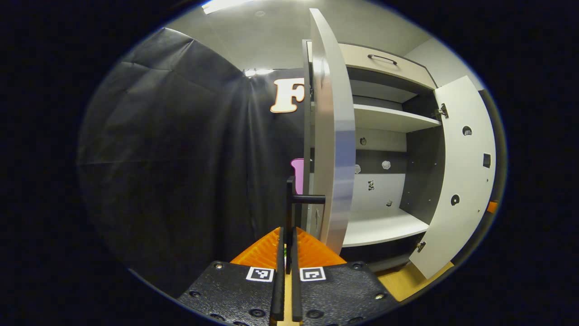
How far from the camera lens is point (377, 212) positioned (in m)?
0.569

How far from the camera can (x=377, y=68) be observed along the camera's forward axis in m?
0.275

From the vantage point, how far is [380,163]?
0.574 m

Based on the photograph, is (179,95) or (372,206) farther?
(372,206)

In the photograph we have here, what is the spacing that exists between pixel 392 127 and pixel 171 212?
91.8cm

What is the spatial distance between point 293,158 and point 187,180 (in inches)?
24.40

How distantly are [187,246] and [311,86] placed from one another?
2.443 feet

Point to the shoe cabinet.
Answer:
(385, 120)

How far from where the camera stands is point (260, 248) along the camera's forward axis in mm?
93

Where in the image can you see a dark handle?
(382, 59)

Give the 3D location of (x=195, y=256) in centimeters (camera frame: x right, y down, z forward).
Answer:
(-40.0, 43.9, 39.7)

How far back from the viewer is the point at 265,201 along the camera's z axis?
940mm

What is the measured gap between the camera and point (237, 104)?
78.6 centimetres

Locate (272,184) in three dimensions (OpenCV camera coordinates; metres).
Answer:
(-0.109, 0.141, 0.928)

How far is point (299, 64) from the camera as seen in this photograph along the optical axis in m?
0.831

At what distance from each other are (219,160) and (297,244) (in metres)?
0.648

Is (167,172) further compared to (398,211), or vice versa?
(398,211)

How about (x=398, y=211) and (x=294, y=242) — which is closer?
(x=294, y=242)

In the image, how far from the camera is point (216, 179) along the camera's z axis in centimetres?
62.5
